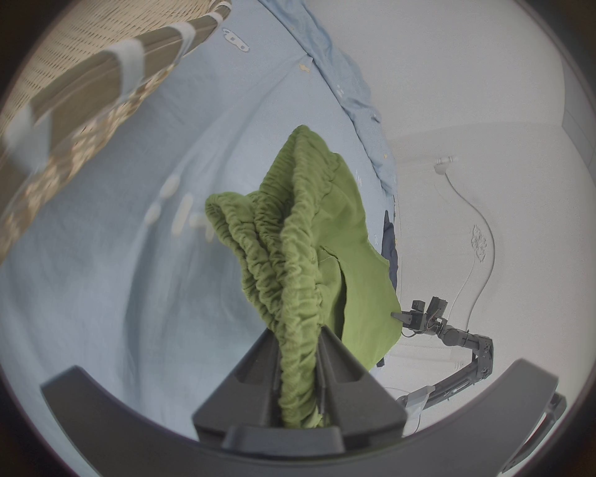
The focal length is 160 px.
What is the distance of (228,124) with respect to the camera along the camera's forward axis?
0.117m

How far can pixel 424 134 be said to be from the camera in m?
1.156

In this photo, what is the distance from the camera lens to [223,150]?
11.5 centimetres

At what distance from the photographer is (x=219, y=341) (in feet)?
0.339

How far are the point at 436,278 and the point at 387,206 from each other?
0.528 meters

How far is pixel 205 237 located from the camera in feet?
0.340

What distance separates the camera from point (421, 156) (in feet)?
3.624

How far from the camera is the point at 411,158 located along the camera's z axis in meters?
1.169

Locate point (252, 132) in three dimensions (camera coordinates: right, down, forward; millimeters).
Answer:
(-45, -107, 141)

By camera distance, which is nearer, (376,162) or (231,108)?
(231,108)

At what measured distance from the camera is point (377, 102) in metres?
1.068

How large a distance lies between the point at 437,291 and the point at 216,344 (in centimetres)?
108.6

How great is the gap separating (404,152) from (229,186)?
1.731 m

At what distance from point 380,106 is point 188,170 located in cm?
174.0

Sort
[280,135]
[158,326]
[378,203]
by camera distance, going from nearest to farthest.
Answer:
[158,326] < [280,135] < [378,203]

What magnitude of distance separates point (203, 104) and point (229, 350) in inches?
8.09

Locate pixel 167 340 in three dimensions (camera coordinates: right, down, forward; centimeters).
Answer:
(-8.4, 6.6, 7.4)

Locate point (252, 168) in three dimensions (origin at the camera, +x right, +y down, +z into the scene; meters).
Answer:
(-0.042, -0.066, 0.140)

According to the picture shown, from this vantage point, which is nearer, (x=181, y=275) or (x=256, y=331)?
(x=181, y=275)

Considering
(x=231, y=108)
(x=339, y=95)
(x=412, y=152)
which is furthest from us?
(x=412, y=152)

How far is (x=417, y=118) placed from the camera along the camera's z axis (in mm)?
1080

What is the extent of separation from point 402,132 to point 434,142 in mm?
343

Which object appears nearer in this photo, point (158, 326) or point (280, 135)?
point (158, 326)
